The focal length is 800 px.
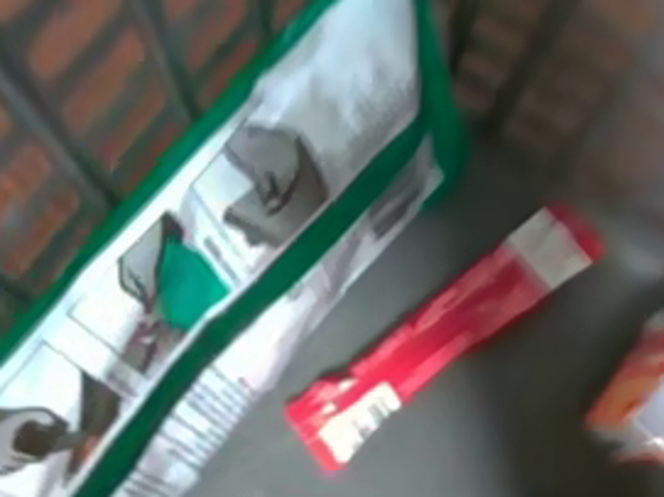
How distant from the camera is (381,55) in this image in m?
0.266

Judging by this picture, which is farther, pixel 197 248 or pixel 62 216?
pixel 197 248

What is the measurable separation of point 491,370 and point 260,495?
0.109m

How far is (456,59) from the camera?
1.074 feet

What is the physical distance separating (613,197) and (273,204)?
0.163m

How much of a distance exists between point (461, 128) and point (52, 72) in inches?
8.52

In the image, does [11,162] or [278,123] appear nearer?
[11,162]

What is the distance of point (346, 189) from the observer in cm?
28.6

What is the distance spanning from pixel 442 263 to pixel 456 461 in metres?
0.087

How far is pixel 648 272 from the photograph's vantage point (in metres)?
0.347

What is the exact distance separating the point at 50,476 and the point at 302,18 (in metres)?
0.154

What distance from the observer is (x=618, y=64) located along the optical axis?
27.5 centimetres

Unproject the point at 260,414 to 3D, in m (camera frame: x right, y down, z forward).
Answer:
(-0.028, 0.069, 0.332)

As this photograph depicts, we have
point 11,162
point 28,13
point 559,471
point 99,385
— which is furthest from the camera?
point 559,471

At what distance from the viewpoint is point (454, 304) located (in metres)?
0.342

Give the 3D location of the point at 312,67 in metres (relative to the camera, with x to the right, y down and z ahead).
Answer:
(-0.005, -0.055, 0.248)

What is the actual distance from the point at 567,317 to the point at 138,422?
18.6 cm

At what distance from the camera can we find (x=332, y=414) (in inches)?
12.74

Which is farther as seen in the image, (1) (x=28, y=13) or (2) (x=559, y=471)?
(2) (x=559, y=471)

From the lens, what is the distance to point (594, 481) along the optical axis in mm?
324

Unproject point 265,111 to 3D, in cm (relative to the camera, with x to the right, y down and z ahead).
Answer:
(-1.9, -4.0, 24.2)

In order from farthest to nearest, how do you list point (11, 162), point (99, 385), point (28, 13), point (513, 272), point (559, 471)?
point (513, 272), point (559, 471), point (99, 385), point (11, 162), point (28, 13)

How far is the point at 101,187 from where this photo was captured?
214mm
